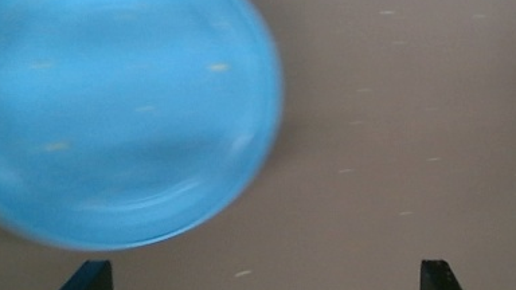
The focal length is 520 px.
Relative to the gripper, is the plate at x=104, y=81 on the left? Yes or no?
Yes.

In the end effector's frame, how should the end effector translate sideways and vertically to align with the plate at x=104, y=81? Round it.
The in-plane displacement from the gripper axis to the plate at x=104, y=81 amounts to 12 centimeters to the left and 4 centimeters up.

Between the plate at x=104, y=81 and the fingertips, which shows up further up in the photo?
The plate at x=104, y=81 is further up in the photo.

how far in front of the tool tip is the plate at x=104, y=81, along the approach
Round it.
Depth-wise, along the approach, the plate at x=104, y=81 lies in front of the fingers by 17 centimeters.

